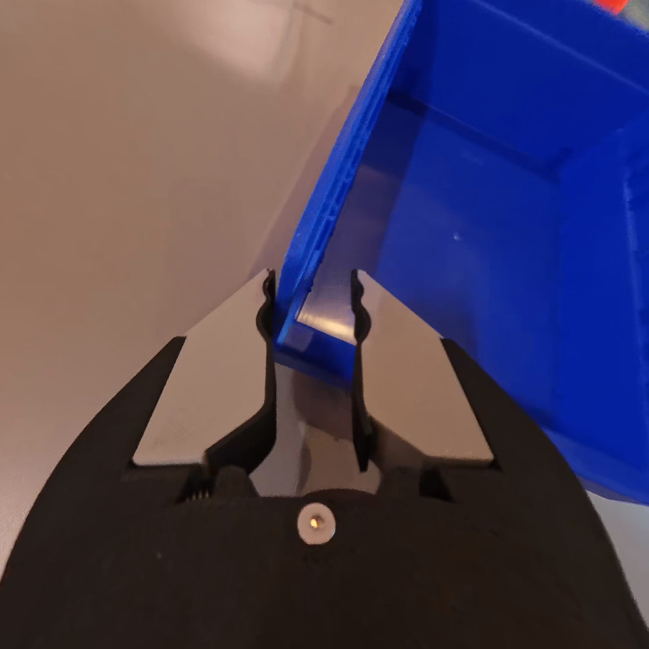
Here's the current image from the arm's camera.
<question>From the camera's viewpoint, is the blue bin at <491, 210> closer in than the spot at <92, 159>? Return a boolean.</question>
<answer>false</answer>
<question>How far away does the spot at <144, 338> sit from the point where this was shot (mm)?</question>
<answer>approximately 172 millimetres</answer>
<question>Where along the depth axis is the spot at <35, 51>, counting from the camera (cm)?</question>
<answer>approximately 20.2 centimetres</answer>
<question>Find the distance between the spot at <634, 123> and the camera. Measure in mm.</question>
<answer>approximately 254 millimetres</answer>
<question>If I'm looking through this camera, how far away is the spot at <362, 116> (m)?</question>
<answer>approximately 0.146 metres</answer>
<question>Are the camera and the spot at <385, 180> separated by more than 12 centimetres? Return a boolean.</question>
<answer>true</answer>
